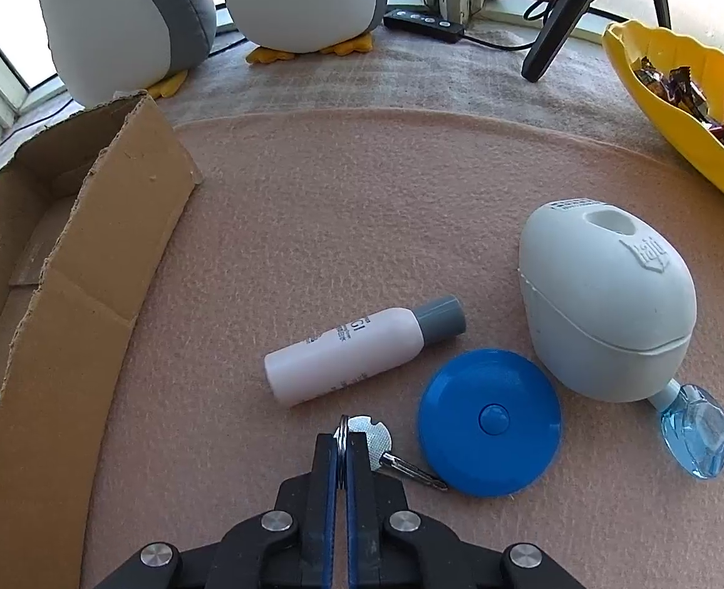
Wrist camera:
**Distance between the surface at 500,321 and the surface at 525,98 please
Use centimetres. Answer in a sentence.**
I get 16.4 cm.

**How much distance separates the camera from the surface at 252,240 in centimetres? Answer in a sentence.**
That's 17.8 cm.

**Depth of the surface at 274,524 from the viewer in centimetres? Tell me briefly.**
Approximately 7.1 cm.

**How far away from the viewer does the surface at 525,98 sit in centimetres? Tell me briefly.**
About 21.3 cm.

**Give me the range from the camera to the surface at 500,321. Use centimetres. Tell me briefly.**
Looks like 14.3 cm.

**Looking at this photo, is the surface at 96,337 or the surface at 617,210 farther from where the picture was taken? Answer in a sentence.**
My answer is the surface at 96,337.

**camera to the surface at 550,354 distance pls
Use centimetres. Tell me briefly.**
Close to 11.1 cm.

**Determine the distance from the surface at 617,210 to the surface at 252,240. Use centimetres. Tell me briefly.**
roughly 15.4 cm

